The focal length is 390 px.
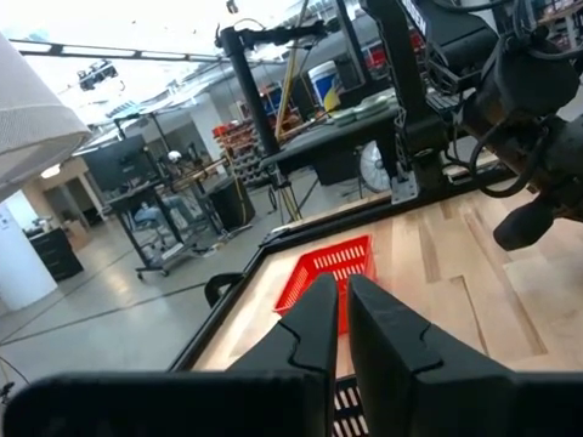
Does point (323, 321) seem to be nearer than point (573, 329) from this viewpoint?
Yes

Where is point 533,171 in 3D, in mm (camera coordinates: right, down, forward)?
(217, -42, 342)

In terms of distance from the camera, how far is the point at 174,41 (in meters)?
4.166

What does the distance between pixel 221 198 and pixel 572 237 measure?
11.498 feet

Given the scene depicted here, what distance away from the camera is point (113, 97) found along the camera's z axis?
4.149 metres

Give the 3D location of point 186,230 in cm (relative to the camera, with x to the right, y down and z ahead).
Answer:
(-102.3, 11.3, 387.6)

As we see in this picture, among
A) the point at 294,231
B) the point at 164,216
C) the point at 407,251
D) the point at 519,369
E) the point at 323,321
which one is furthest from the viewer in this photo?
the point at 164,216

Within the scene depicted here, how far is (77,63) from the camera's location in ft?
13.165

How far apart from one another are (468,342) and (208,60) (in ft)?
14.734

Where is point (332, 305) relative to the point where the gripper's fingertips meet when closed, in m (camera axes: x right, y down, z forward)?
(-0.005, -0.002, -0.025)

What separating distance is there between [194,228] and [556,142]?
3.743 m

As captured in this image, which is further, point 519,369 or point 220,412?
point 519,369

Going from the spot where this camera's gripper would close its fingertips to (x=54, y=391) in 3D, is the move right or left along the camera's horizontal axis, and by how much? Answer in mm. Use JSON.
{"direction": "left", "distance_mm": 35}

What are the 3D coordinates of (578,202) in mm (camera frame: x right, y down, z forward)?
(259, -15, 343)

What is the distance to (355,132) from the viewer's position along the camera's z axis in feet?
3.161

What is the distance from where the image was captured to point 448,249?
424mm

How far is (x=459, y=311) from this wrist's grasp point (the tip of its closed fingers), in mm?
267

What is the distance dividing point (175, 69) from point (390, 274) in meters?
4.326

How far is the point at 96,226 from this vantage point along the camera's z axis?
475.8cm

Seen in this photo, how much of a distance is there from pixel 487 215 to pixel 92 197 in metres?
4.741

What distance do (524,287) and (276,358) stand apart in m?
0.332

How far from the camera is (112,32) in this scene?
3987mm

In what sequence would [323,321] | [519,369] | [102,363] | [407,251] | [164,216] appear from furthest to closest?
[164,216] > [102,363] > [407,251] > [519,369] > [323,321]

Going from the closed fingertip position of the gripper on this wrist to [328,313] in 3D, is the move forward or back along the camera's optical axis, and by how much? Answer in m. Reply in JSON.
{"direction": "back", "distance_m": 0.030}

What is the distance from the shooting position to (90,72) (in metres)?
4.061

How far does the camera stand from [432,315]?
13.68 inches

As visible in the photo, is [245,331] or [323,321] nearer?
[323,321]
